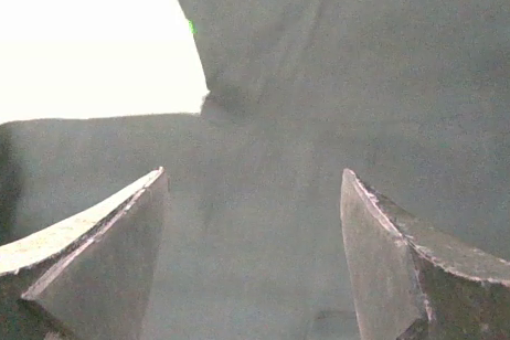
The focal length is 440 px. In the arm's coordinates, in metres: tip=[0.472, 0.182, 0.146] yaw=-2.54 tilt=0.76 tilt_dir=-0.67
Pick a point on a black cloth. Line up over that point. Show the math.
Black cloth: at (385, 35)
Spot straight below the gripper: (316, 127)
Gap right in the picture ≈ 0.039 m
Gap up in the picture ≈ 0.055 m
Picture right, in the arm's axes = (cos(yaw), sin(yaw)) = (cos(-2.54), sin(-2.54)) = (-0.824, -0.566)
Picture up, in the arm's axes = (-sin(yaw), cos(yaw)) = (0.566, -0.824)
Move = gap right × picture right + gap up × picture up = 0.039 × (-0.824, -0.566) + 0.055 × (0.566, -0.824) = (-0.001, -0.067) m
Target = tip + move = (0.472, 0.182) + (-0.001, -0.067) = (0.471, 0.115) m
Length of the move = √((-0.001)² + (-0.067)²) = 0.067 m
Lined up before the move (within 0.02 m)? 0.067 ≥ 0.02, so no
